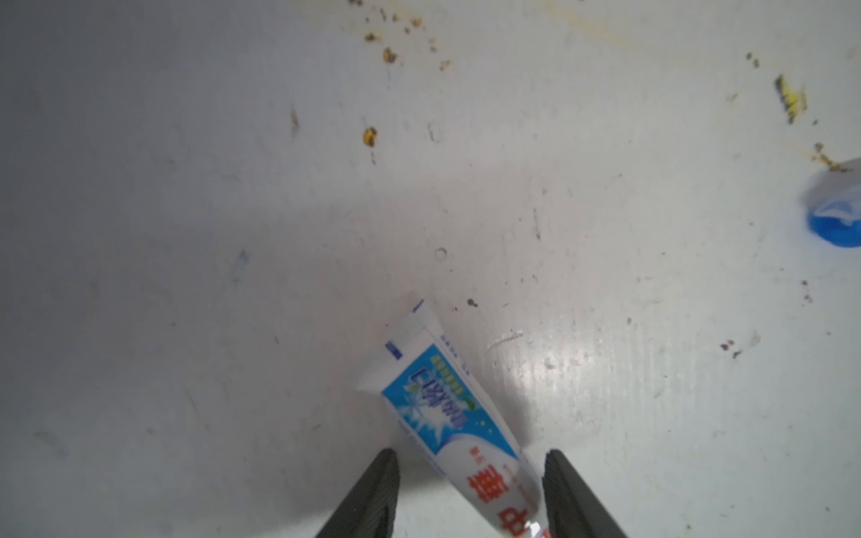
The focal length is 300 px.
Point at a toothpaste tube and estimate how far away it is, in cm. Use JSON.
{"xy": [446, 413], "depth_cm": 8.7}
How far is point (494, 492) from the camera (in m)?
0.089
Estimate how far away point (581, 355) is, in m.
0.101
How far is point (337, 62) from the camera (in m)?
0.076
